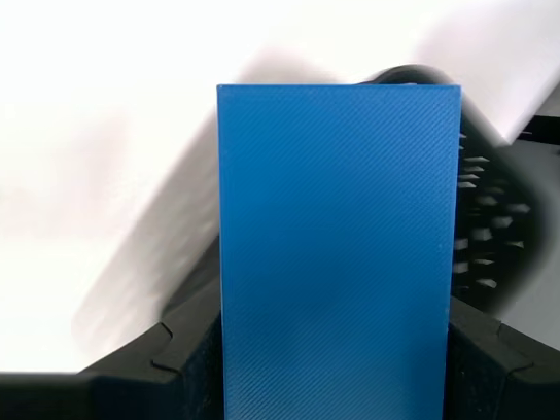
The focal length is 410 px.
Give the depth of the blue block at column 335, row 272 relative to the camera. Around 7.2 centimetres.
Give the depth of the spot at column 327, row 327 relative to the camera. Around 7.3 centimetres.
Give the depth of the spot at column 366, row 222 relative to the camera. Around 7.1 centimetres.
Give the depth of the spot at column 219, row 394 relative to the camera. Around 7.7 centimetres.
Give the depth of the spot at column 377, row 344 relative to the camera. Around 7.3 centimetres.
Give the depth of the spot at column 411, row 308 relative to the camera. Around 7.2 centimetres.
